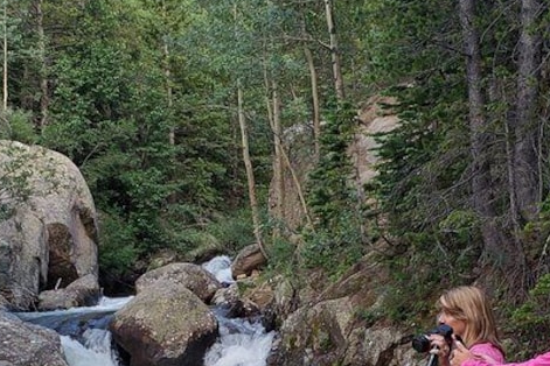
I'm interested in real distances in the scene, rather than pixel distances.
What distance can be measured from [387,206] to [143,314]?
4561mm

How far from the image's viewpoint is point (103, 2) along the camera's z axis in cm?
2431

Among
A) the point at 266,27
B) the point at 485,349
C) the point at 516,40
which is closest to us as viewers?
the point at 485,349

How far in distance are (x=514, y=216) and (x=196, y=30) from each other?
11857mm

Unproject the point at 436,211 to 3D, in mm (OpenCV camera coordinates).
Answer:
(1805, 315, 7355)

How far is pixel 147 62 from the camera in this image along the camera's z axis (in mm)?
25420

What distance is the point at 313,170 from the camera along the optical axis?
43.2ft

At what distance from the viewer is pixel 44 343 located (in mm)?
9096

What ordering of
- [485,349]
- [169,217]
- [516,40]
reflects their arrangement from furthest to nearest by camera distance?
[169,217] → [516,40] → [485,349]

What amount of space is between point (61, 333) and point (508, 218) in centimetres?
797

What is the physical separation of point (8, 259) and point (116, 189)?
9.01 metres

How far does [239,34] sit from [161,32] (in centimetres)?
1081

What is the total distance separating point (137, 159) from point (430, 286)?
1689 cm

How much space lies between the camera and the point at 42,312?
45.8ft

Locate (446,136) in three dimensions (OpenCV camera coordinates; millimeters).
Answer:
(1940, -524, 7362)

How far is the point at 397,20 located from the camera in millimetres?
8213

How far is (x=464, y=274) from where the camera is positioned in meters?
7.47

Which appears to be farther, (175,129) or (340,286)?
(175,129)

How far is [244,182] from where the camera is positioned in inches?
1082

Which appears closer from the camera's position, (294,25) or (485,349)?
(485,349)

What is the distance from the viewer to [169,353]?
1020 centimetres

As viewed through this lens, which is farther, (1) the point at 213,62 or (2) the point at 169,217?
(2) the point at 169,217

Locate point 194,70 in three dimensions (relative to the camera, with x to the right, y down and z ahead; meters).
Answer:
(-3.06, -4.30, 24.87)
